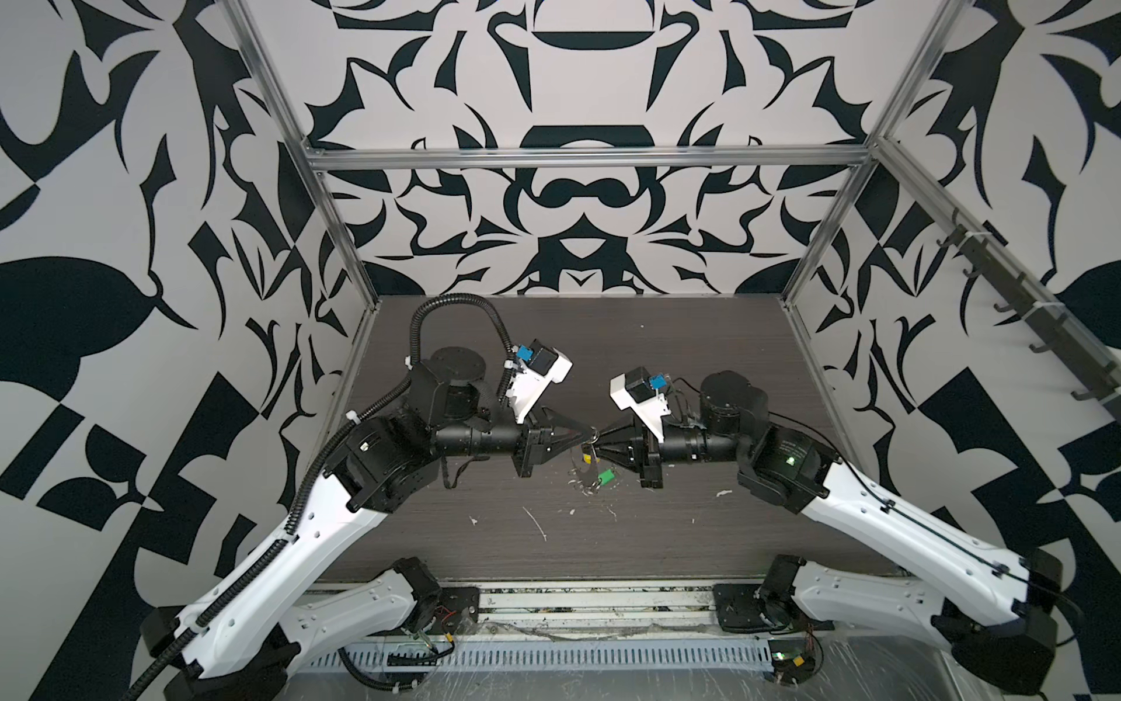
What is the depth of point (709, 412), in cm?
49.7
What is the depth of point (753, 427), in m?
0.480
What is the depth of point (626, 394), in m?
0.515
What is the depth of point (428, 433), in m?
0.439
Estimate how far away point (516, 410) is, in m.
0.520
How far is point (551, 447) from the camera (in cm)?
54.4
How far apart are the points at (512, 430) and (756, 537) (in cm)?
61.5
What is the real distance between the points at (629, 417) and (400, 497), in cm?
28.6
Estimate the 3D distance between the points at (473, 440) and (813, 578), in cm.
53.0
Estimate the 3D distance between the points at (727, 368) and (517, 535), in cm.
54.3
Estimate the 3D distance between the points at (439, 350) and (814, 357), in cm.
106.4
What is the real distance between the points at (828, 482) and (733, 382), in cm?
14.1
